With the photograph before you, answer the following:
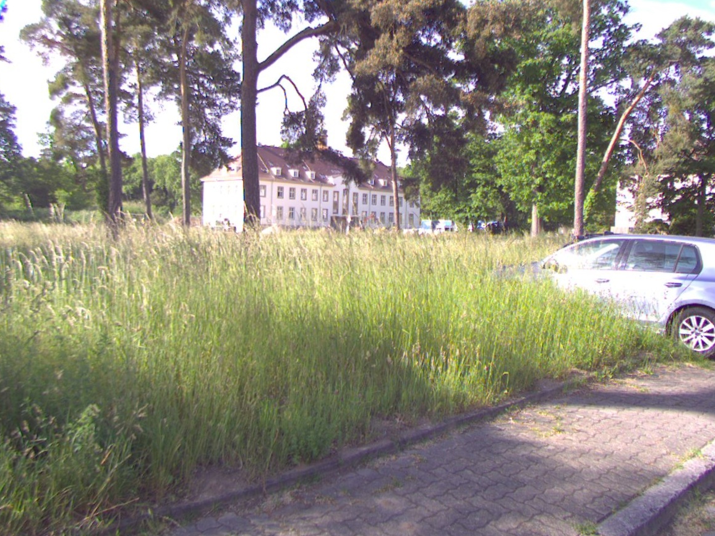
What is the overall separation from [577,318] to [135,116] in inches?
1963

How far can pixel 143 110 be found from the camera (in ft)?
165

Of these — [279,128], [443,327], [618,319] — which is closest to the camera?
[443,327]

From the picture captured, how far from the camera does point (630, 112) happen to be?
53163 mm

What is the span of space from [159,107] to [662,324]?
4997 centimetres

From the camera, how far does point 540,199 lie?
5762 centimetres

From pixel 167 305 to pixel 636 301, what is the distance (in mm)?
5883

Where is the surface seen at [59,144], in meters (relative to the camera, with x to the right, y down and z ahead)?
(-26.37, -10.52, 53.08)

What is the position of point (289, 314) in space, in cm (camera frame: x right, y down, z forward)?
(-53, 34, 477)

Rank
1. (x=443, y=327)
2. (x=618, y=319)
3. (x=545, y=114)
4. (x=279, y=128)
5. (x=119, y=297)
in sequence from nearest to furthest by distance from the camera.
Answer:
(x=119, y=297)
(x=443, y=327)
(x=618, y=319)
(x=279, y=128)
(x=545, y=114)

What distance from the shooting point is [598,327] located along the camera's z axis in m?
6.76

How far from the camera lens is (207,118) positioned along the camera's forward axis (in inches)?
2098

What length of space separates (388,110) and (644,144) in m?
48.7

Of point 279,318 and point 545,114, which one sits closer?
point 279,318

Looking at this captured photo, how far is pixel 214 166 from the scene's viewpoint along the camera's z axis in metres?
53.1

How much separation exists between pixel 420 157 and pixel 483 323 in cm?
857

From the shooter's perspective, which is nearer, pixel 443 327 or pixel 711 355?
pixel 443 327

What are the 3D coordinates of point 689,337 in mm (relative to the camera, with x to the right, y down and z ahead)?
(3983, 797, 7558)

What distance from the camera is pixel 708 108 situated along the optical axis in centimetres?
6134

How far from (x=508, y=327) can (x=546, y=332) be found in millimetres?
677

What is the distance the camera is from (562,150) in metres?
54.8

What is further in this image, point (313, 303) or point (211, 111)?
point (211, 111)

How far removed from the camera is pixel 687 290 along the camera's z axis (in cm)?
784
